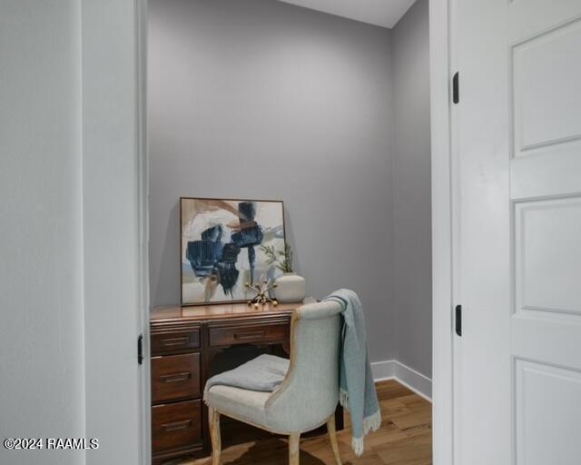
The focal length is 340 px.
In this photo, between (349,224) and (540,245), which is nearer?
(540,245)

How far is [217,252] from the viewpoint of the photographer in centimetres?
244

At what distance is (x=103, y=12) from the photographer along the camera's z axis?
0.75 metres

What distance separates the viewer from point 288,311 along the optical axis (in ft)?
7.18

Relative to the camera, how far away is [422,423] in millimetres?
2238

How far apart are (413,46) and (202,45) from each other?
1687mm

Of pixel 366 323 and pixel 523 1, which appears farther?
pixel 366 323

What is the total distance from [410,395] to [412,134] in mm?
2098

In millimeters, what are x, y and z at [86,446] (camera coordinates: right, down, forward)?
(-450, 472, 744)

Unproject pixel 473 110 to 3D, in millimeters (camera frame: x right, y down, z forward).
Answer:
(536, -358, 986)

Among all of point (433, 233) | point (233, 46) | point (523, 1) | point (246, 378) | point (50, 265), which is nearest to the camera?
point (50, 265)

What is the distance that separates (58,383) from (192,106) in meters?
2.19

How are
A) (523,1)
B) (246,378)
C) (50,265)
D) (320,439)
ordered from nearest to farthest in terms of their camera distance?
(50,265), (523,1), (246,378), (320,439)

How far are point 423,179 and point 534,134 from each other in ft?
6.08

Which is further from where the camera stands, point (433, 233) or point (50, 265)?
point (433, 233)

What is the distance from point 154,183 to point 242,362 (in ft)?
4.80

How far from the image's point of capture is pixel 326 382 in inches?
63.1

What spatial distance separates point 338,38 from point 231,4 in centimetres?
92

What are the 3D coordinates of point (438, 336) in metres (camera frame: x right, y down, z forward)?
(0.49, 0.34, 1.10)

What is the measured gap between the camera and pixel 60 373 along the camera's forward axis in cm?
73

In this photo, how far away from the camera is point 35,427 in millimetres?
722

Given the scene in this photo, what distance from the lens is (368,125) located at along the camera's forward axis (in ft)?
9.86

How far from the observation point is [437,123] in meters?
1.11
